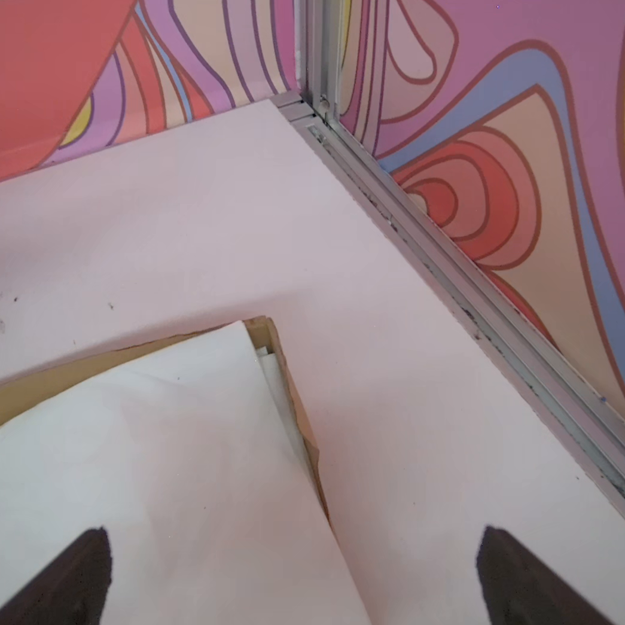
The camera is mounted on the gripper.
Is the separation between the white paper sheet at (158, 453) and the tool tip below 0.057 m?
(a) No
(b) Yes
Answer: (a) No
